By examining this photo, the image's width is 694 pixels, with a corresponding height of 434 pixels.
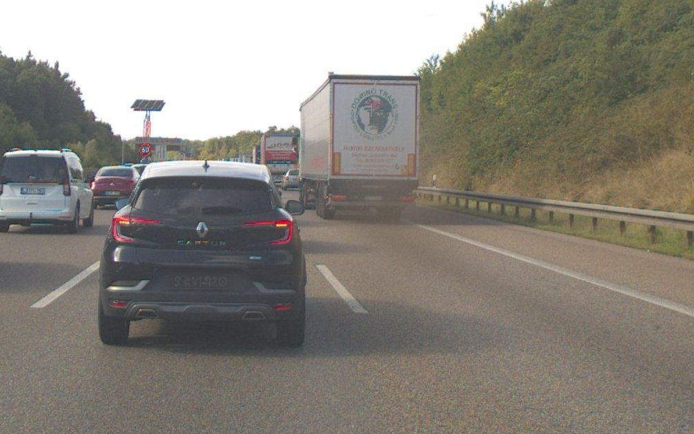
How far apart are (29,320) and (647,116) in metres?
31.9

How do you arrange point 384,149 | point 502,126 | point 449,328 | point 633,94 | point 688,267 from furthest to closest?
point 502,126 > point 633,94 > point 384,149 > point 688,267 > point 449,328

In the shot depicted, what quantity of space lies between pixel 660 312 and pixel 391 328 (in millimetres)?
3461

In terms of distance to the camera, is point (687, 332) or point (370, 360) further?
point (687, 332)

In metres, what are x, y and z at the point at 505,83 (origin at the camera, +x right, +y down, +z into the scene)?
(10.72, -8.62, 76.81)

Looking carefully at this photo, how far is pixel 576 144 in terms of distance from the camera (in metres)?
45.6

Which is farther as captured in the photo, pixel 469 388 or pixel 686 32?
pixel 686 32

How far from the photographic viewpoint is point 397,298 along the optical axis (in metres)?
13.6

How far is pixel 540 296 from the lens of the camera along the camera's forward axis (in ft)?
45.8

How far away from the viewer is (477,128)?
69.6 m

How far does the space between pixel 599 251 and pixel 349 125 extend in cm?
1088

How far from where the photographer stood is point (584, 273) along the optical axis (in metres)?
17.2

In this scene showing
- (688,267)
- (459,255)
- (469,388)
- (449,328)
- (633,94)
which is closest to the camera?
(469,388)

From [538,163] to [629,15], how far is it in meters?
14.2

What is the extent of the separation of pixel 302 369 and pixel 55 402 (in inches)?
82.2

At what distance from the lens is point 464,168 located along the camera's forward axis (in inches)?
2455

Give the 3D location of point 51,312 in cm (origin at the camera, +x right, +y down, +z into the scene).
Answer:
(-305, 95, 1144)

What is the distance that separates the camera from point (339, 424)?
6.88 meters

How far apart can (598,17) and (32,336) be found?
2480 inches

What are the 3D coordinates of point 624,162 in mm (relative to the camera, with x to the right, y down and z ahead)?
(9245, -1746, 38261)

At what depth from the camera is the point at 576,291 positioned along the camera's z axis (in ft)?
48.0

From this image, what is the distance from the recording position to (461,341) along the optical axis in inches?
407

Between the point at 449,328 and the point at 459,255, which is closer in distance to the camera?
the point at 449,328
